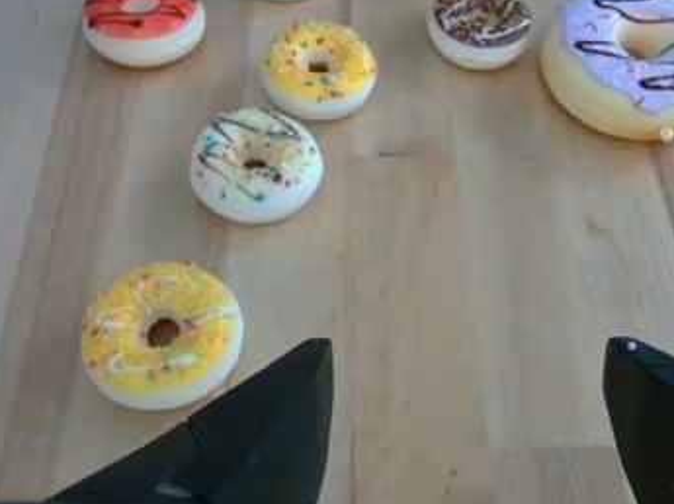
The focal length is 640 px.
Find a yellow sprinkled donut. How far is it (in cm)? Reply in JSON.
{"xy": [163, 325], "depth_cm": 20.8}
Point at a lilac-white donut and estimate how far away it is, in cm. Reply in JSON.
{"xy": [635, 51], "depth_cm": 29.0}
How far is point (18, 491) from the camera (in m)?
0.186
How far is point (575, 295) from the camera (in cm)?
24.1
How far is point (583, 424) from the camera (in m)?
0.216
